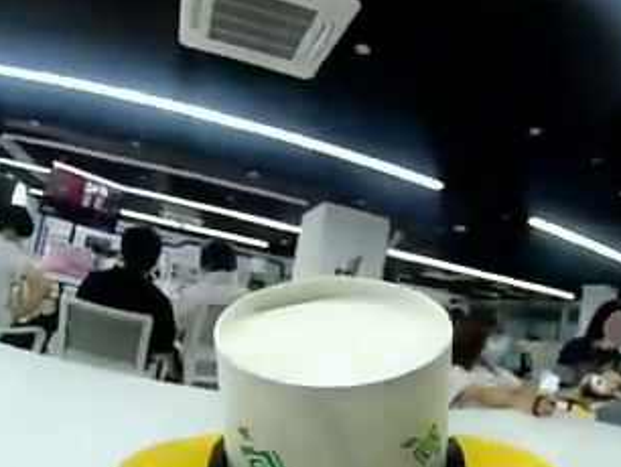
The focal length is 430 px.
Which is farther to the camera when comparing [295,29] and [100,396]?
[295,29]

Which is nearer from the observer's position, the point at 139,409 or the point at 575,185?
the point at 139,409

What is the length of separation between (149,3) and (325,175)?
311.7 centimetres

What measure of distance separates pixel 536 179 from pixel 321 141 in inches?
83.72

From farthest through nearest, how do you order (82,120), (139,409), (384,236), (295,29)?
(384,236), (82,120), (295,29), (139,409)

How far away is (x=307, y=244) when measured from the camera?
244.86 inches

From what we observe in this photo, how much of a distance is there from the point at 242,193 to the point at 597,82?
5206 mm

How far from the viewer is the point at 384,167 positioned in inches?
170.13

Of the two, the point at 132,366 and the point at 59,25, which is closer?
the point at 132,366

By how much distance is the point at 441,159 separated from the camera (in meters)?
3.87

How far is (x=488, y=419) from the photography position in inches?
43.01

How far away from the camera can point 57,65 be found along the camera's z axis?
11.095ft

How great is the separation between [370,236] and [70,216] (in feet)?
13.68

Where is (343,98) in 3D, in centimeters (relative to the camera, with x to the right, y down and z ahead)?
(25.1, -105.9, 326.4)

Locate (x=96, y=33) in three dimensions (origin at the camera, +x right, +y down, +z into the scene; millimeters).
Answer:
(-1704, -1562, 2825)

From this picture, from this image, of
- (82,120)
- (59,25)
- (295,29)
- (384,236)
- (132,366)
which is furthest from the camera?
(384,236)

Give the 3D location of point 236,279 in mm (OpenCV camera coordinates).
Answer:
(-433, 263, 2476)

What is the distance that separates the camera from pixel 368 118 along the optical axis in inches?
137.27

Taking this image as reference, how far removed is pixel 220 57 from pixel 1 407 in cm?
297.5

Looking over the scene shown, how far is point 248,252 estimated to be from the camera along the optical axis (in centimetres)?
652.0

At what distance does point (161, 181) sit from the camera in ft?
20.98

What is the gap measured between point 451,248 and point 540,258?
1.28 m

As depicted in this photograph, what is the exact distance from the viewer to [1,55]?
10.601 ft
